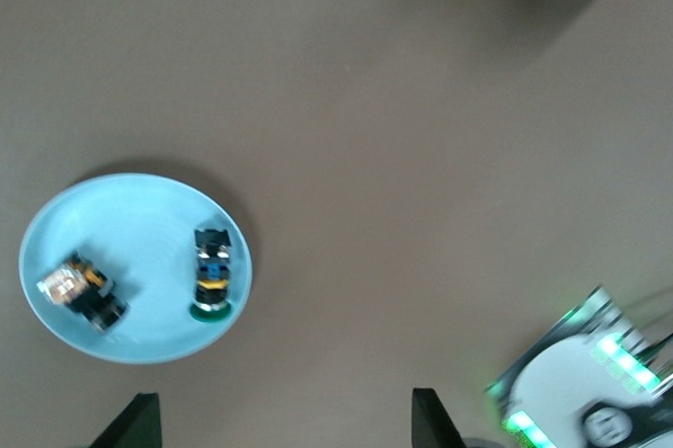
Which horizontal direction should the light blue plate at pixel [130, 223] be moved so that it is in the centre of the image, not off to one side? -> right
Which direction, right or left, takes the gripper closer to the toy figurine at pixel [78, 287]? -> left
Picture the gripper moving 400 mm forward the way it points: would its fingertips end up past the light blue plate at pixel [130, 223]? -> yes
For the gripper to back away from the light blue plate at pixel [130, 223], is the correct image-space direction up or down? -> down
